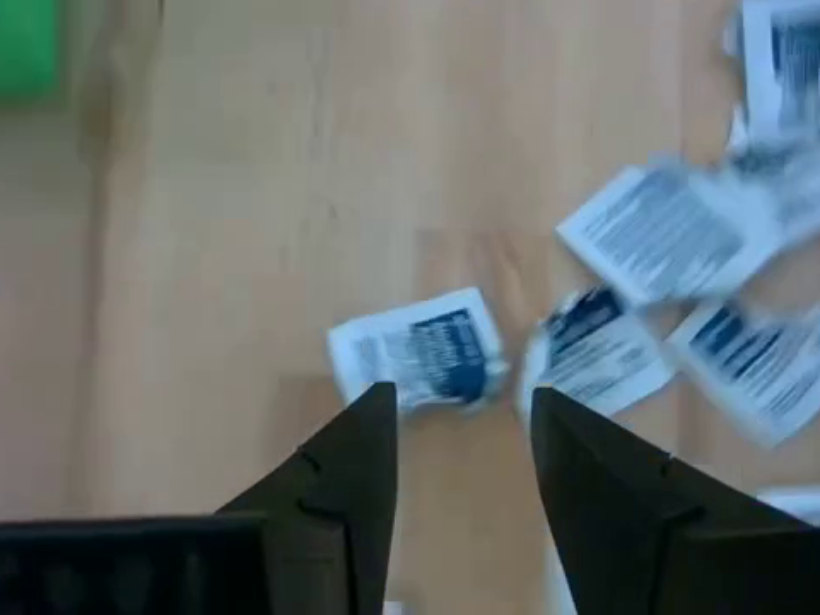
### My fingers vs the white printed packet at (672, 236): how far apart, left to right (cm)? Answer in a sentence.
The TCP must translate sideways to align with the white printed packet at (672, 236), by 7.0 cm right.

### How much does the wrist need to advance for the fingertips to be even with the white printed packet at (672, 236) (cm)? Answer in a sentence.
Moving straight along its axis, the tool tip reaches the level of the white printed packet at (672, 236) after 7.8 cm.

